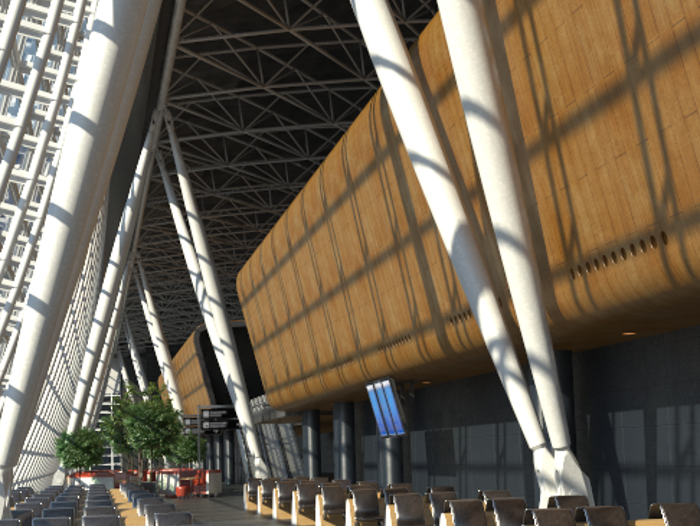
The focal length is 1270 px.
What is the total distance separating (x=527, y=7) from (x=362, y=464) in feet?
80.2

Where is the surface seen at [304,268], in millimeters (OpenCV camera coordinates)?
(-1169, 160, 32917)

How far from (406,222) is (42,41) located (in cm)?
980

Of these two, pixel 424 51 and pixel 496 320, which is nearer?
pixel 496 320

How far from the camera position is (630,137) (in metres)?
13.9

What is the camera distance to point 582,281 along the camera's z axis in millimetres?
16011

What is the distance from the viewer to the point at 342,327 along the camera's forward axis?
3035 centimetres

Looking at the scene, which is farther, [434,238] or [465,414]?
[465,414]

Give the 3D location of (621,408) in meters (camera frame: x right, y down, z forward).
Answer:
(4.18, 2.24, 19.38)

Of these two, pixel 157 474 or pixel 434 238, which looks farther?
pixel 157 474

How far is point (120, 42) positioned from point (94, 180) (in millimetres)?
1697

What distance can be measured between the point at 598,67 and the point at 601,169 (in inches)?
48.5

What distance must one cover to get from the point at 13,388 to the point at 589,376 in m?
9.49

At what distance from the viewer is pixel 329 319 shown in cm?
3154

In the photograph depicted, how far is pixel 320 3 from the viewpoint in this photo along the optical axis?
150ft

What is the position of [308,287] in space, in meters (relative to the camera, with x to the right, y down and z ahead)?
(-1.06, 0.65, 32.98)

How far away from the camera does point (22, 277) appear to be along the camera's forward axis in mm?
19204

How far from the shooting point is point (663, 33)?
12.7 m

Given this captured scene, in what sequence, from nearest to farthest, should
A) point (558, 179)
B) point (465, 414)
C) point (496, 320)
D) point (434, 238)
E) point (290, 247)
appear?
point (558, 179)
point (496, 320)
point (434, 238)
point (465, 414)
point (290, 247)

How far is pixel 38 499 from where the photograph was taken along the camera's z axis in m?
22.7

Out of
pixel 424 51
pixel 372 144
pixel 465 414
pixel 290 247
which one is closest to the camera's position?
pixel 424 51

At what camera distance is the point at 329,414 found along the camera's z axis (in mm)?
45729

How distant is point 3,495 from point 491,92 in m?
7.97
